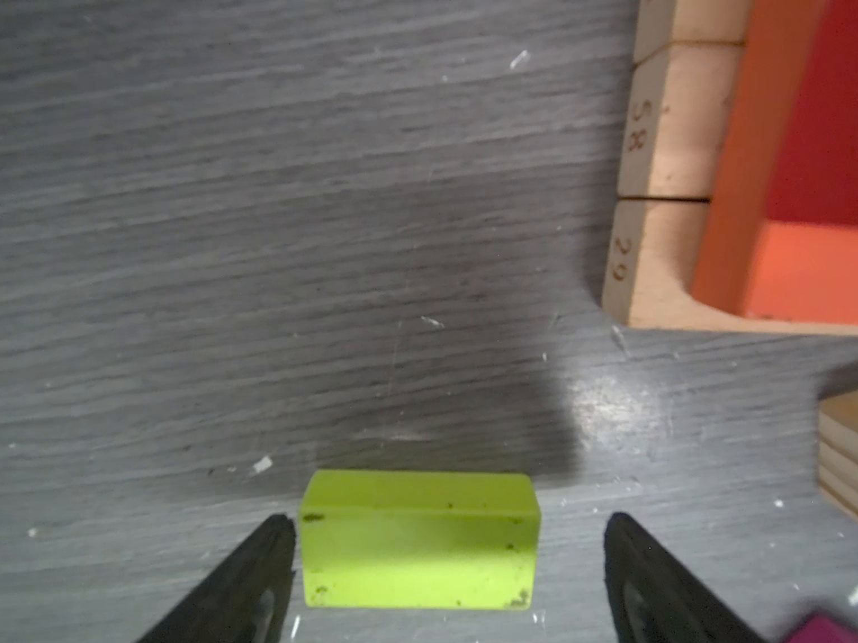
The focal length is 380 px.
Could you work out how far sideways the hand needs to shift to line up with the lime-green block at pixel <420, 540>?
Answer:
Left 0.5 cm.
